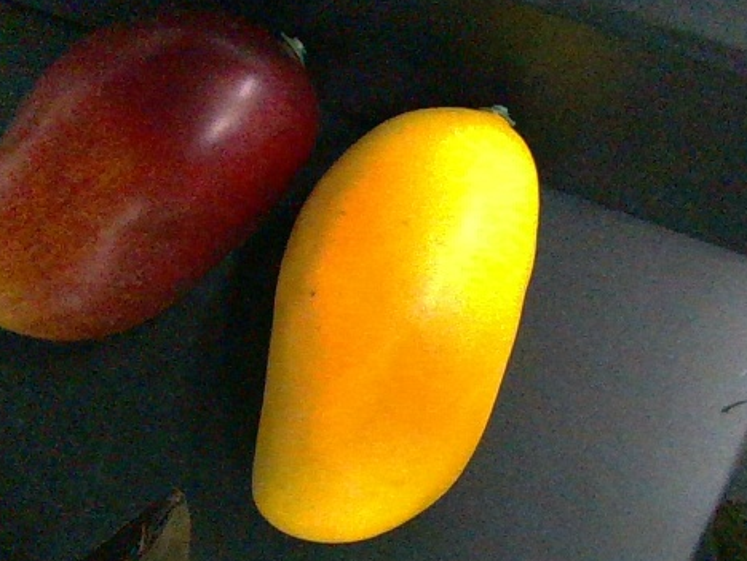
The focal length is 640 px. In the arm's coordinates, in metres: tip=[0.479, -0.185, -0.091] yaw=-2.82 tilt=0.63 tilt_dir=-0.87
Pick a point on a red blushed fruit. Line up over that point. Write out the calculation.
Red blushed fruit: at (126, 176)
Where the gripper would land: (503, 467)
Error right in the image ≈ -0.083 m
Error up in the image ≈ 0.071 m
Image right, in the arm's axes = (cos(yaw), sin(yaw)) = (cos(-2.82), sin(-2.82)) = (-0.949, -0.316)
Image up, in the arm's axes = (-sin(yaw), cos(yaw)) = (0.316, -0.949)
Move = error right × image right + error up × image up = -0.083 × (-0.949, -0.316) + 0.071 × (0.316, -0.949) = (0.101, -0.041) m
New position = tip + move = (0.479, -0.185) + (0.101, -0.041) = (0.580, -0.226) m
Distance to move = √(0.101² + (-0.041)²) = 0.109 m
Lined up before moving (within 0.02 m)? 0.109 ≥ 0.02, so no
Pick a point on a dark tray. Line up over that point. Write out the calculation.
Dark tray: at (637, 464)
Where the gripper would land: (503, 467)
Error right in the image ≈ 0.040 m
Error up in the image ≈ 0.003 m
Image right, in the arm's axes = (cos(yaw), sin(yaw)) = (cos(-2.82), sin(-2.82)) = (-0.949, -0.316)
Image up, in the arm's axes = (-sin(yaw), cos(yaw)) = (0.316, -0.949)
Move = error right × image right + error up × image up = 0.040 × (-0.949, -0.316) + 0.003 × (0.316, -0.949) = (-0.037, -0.015) m
New position = tip + move = (0.479, -0.185) + (-0.037, -0.015) = (0.442, -0.200) m
Distance to move = √((-0.037)² + (-0.015)²) = 0.040 m
Lined up before moving (within 0.02 m)? 0.040 ≥ 0.02, so no
